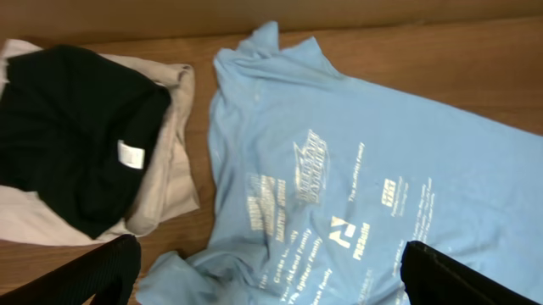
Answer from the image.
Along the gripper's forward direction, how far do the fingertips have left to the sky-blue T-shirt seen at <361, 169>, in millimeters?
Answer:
about 321 millimeters
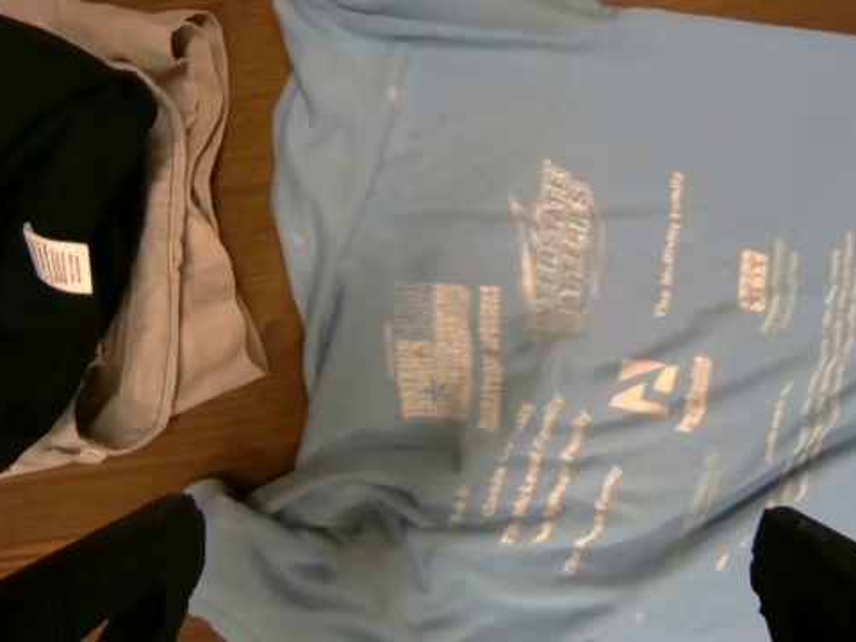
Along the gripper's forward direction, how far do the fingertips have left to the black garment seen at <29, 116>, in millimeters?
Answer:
about 218 millimeters
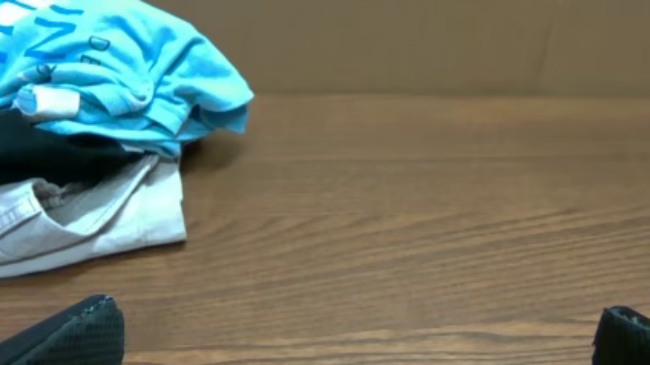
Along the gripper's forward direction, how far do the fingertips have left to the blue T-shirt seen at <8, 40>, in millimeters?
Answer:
about 285 millimeters
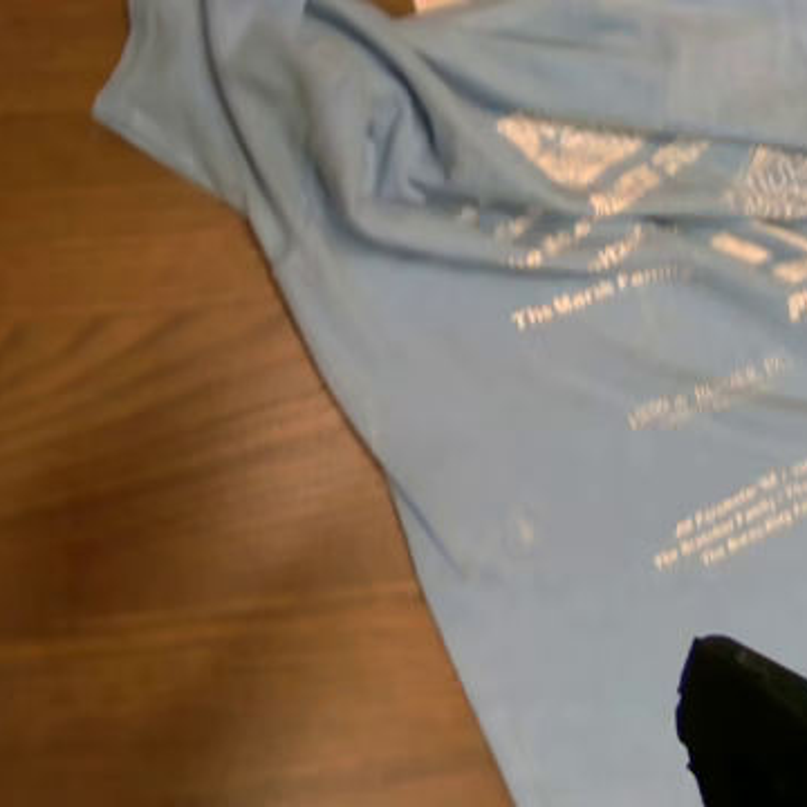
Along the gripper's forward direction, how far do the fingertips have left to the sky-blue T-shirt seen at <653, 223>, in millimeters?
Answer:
about 269 millimeters
